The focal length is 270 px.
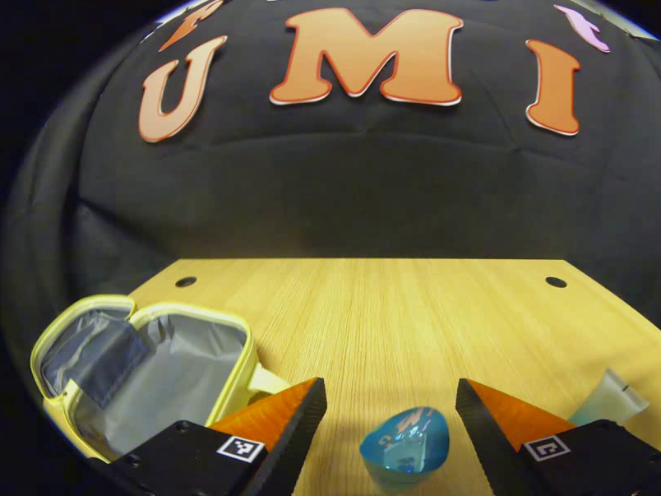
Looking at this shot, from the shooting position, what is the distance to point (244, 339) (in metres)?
0.304

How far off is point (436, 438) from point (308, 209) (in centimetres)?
53.7

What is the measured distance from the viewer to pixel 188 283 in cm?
56.9

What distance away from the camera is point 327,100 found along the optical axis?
0.452m

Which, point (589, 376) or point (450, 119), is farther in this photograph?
point (450, 119)

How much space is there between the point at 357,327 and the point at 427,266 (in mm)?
271

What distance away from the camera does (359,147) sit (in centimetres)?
49.1

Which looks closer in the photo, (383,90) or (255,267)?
(383,90)

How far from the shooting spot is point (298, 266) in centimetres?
61.1

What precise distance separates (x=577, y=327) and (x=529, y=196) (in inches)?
14.45

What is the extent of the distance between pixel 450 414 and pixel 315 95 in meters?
0.619

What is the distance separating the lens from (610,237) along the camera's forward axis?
0.461 metres

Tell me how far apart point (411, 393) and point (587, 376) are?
0.844 feet

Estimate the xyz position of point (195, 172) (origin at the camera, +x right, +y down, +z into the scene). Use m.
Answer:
(-0.338, -0.210, 0.558)

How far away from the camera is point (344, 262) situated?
610 mm

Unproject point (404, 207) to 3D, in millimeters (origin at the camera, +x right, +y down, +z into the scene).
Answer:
(157, -101, 544)

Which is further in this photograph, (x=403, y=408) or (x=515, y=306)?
(x=515, y=306)

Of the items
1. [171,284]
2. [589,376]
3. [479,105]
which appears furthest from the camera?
[171,284]

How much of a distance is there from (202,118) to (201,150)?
0.300 ft

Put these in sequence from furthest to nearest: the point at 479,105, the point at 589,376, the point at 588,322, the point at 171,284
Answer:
the point at 171,284
the point at 479,105
the point at 588,322
the point at 589,376

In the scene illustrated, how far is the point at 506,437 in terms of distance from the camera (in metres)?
0.056

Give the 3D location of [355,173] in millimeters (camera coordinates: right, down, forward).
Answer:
(45, -175, 520)

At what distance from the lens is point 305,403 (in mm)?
109
